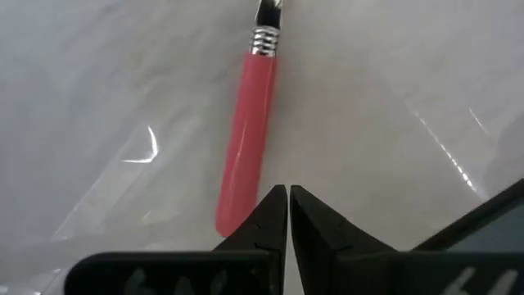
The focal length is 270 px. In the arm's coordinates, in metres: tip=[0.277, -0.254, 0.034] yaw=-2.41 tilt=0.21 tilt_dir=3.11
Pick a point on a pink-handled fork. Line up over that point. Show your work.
Pink-handled fork: pixel (246, 123)
Spot straight below the gripper: (273, 152)
Gap right in the picture ≈ -0.014 m
Gap up in the picture ≈ 0.023 m
Picture right, in the arm's axes = (cos(yaw), sin(yaw)) = (cos(-2.41), sin(-2.41)) = (-0.744, -0.668)
Picture up, in the arm's axes = (-sin(yaw), cos(yaw)) = (0.668, -0.744)
Move = gap right * picture right + gap up * picture up = -0.014 * (-0.744, -0.668) + 0.023 * (0.668, -0.744) = (0.026, -0.008) m
New position = tip + move = (0.277, -0.254) + (0.026, -0.008) = (0.303, -0.262) m
Distance to move = sqrt(0.026^2 + (-0.008)^2) = 0.027 m
Already lined up (within 0.02 m)? 0.027 >= 0.02, so no
